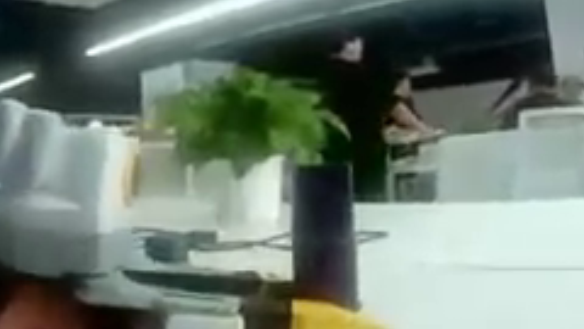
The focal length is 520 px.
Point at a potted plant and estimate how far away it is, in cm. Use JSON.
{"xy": [249, 120], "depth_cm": 98.5}
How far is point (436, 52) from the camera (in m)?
5.162
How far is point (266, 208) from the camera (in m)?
1.058
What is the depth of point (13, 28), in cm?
479.7
